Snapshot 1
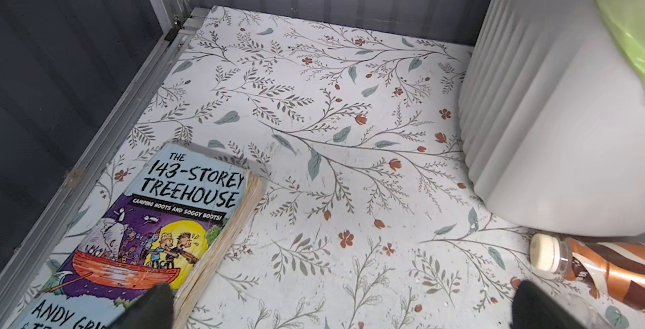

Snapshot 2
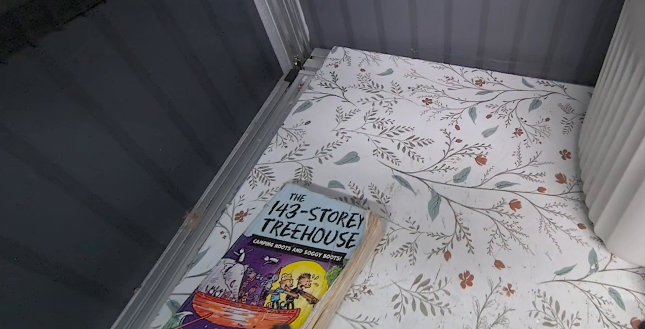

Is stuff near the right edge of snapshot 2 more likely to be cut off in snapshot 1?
no
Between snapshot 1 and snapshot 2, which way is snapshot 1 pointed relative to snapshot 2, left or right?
right
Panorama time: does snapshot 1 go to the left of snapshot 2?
no
